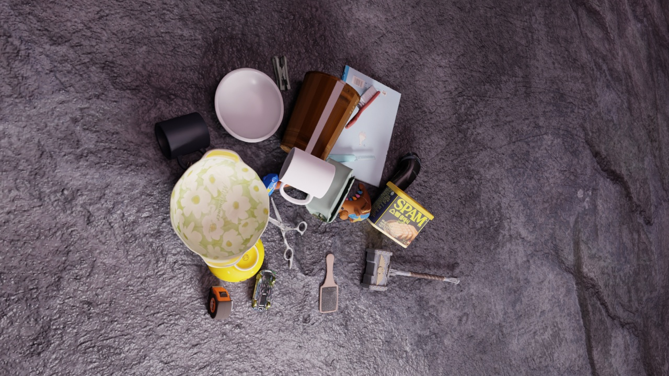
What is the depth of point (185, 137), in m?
0.863
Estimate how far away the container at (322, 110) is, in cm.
103.4
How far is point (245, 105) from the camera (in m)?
0.963
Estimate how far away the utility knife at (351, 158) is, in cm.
112.6
